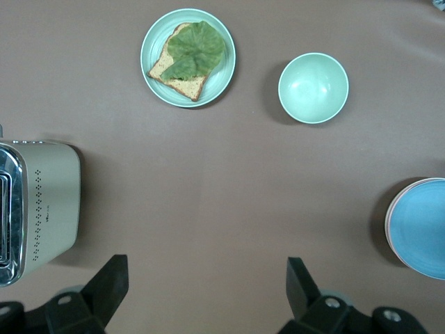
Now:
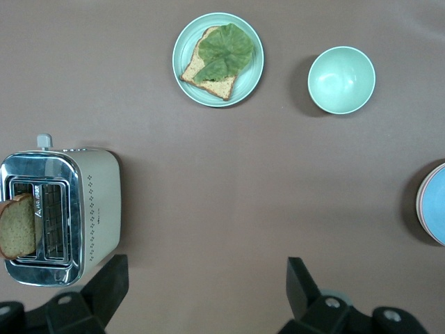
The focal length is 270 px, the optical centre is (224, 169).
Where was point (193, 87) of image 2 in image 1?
[161, 84]
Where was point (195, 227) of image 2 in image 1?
[155, 231]
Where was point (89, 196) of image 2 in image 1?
[35, 192]
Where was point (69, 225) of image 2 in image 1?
[9, 221]
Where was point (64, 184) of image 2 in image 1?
[6, 178]
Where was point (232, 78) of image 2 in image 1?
[202, 79]
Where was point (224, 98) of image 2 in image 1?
[193, 98]
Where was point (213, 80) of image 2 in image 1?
[181, 79]
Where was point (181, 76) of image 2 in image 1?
[149, 72]
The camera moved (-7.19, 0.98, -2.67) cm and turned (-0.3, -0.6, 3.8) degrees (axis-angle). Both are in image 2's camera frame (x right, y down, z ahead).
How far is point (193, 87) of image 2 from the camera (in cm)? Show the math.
Same point in image 1: (161, 84)
Lens distortion: small
With the camera's turn undone = (161, 84) rotated by (0.3, 0.6, -3.8) degrees = (158, 87)
Shift in x = 158 − 193 = -35 px
Pixels from centre = 158 − 224 = -66 px
Depth = (focal length × move right − pixels from centre × move ahead) ÷ shift = (270 × (-7.19) − (-66) × (-2.67)) ÷ (-35) = (-1941.3 − 176.22) ÷ (-35) = -2117.52 ÷ (-35) = 60.5 cm
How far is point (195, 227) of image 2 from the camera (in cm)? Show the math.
Same point in image 1: (155, 231)
Lens distortion: small
With the camera's turn undone = (155, 231) rotated by (0.3, 0.6, -3.8) degrees = (162, 234)
Shift in x = 162 − 195 = -33 px
Pixels from centre = 162 − 224 = -62 px
Depth = (focal length × move right − pixels from centre × move ahead) ÷ shift = (270 × (-7.19) − (-62) × (-2.67)) ÷ (-33) = (-1941.3 − 165.54) ÷ (-33) = -2106.84 ÷ (-33) = 63.8 cm
